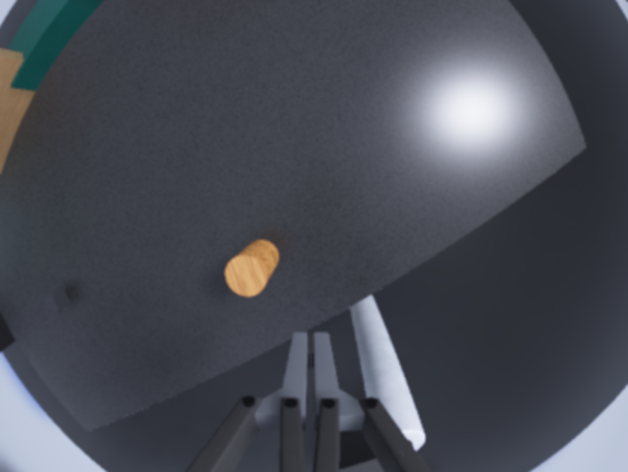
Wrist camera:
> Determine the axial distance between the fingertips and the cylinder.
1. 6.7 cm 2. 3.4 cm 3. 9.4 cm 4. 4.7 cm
3
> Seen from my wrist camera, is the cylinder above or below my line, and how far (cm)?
0.9 cm up.
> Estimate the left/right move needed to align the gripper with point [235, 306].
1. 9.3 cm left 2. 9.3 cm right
1
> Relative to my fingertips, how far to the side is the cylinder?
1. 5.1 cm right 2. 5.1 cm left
2
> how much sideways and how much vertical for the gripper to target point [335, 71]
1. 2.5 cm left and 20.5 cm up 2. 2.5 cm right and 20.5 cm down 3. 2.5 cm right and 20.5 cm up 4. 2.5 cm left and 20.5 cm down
3
